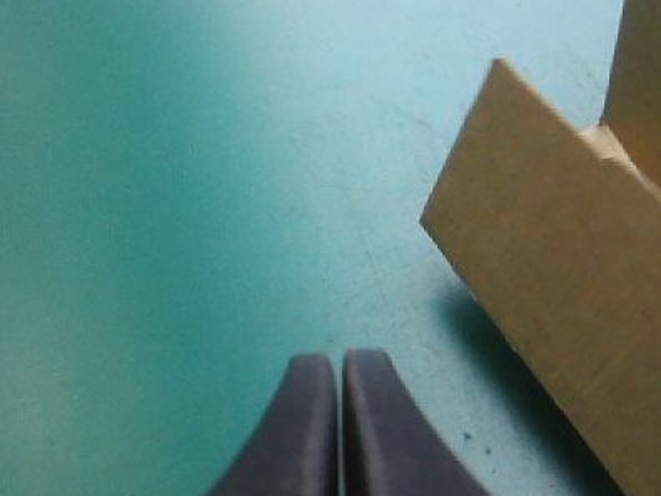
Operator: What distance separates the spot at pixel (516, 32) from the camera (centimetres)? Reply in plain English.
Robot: The spot at pixel (516, 32) lies at roughly 49.7 centimetres from the camera.
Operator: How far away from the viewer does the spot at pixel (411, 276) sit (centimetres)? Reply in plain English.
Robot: The range from the camera to the spot at pixel (411, 276) is 42.0 centimetres.
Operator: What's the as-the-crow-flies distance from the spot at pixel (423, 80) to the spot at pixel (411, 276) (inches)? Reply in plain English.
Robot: The estimated distance from the spot at pixel (411, 276) to the spot at pixel (423, 80) is 5.3 inches.
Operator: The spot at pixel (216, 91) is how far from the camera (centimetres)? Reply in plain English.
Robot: Along the camera's viewing axis, the spot at pixel (216, 91) is 50.9 centimetres out.
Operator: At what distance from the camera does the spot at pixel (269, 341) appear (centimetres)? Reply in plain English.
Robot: The spot at pixel (269, 341) lies at roughly 41.3 centimetres from the camera.
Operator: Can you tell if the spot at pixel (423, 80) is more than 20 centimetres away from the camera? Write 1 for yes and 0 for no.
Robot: 1
